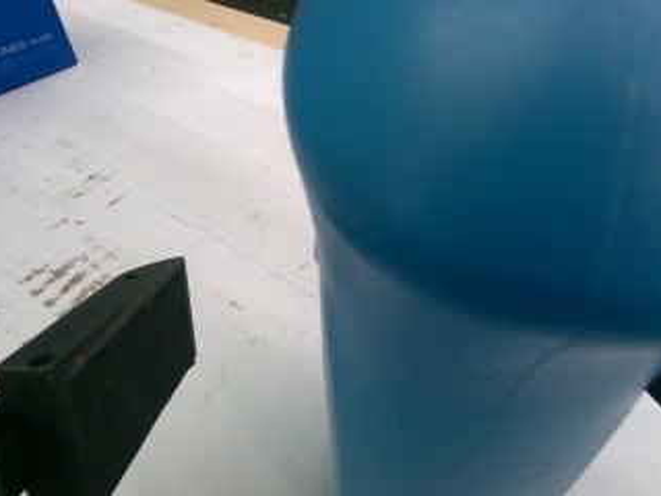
Out of point (242,116) and point (50,209), which is closer in? -> point (50,209)
How far is point (15,127) located from point (238,91) in cm? Leave out the unit. -> 15.9
Give me the direct distance from point (284,437) to point (195,401). (in cm) Leave out the unit. -> 4.0
For this image, determine the depth of point (238,91). (in cm) Leave out the unit. -> 36.4
I'm trying to tell which is farther from the camera, point (67,172) or point (195,401). -> point (67,172)
Point (15,127) or point (284,437), farther from camera? -> point (15,127)
What's the as-the-crow-flies distance from point (67,172) to point (242,116) in cm? Leave out the unit. -> 12.1
